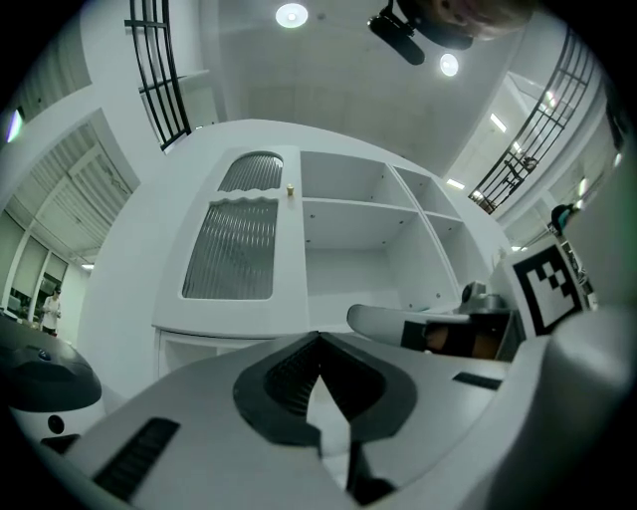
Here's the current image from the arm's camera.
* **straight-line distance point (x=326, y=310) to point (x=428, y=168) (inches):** 209
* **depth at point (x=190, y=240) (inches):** 11
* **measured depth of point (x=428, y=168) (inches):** 141
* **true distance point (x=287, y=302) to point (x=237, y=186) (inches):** 14
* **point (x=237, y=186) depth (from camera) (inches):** 15
